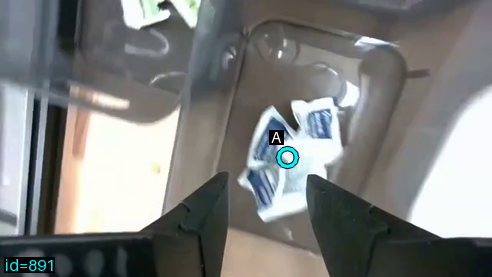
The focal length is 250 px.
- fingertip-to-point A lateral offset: 2.0 cm to the right
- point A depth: 19.1 cm
